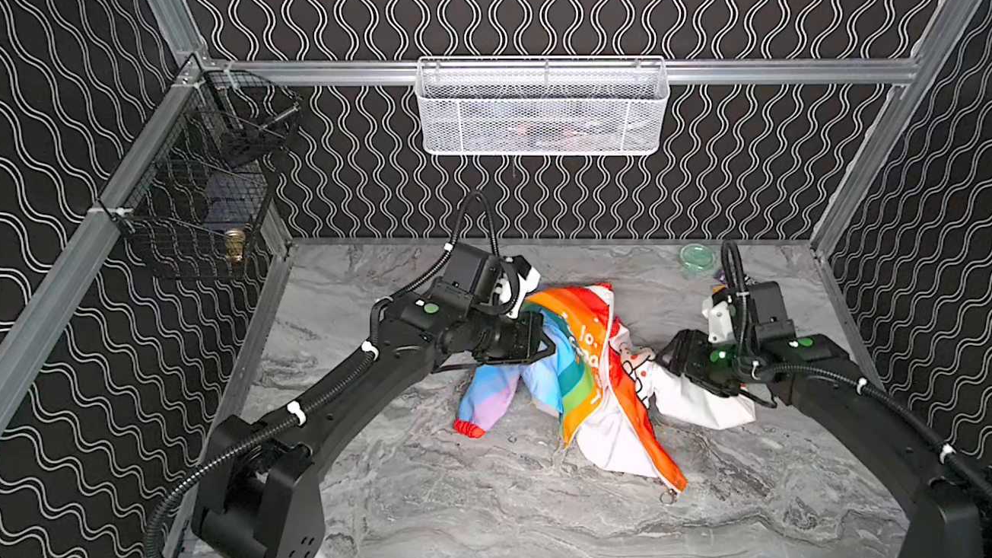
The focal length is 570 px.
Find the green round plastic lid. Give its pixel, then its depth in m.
(695, 255), 1.182 m
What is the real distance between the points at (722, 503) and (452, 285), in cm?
55.7
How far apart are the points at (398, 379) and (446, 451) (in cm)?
40.9
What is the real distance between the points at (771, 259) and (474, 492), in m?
0.78
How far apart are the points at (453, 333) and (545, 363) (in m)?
0.23
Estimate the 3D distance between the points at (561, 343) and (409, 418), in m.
0.31
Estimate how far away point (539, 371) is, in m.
0.80
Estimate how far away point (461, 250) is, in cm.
66.1
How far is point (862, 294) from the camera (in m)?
1.13
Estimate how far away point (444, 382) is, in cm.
100.4
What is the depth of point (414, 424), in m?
0.96
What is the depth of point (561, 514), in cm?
86.3
